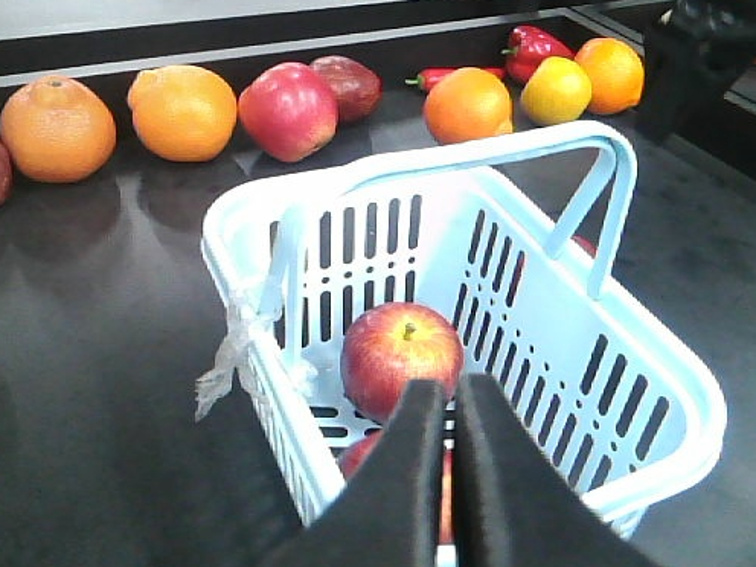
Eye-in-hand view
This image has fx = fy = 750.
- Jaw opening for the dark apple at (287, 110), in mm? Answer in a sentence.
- The estimated width of the dark apple at (287, 110) is 90 mm.
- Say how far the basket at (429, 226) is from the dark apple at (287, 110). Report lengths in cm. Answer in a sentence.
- The segment joining the basket at (429, 226) and the dark apple at (287, 110) has a length of 26.2 cm.
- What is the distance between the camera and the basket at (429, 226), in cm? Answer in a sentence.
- From the viewpoint of this photo, the basket at (429, 226) is 52.0 cm away.
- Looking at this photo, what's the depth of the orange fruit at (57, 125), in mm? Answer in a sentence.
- The depth of the orange fruit at (57, 125) is 639 mm.
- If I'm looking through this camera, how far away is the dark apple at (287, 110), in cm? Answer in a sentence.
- The dark apple at (287, 110) has a depth from the camera of 71.1 cm.
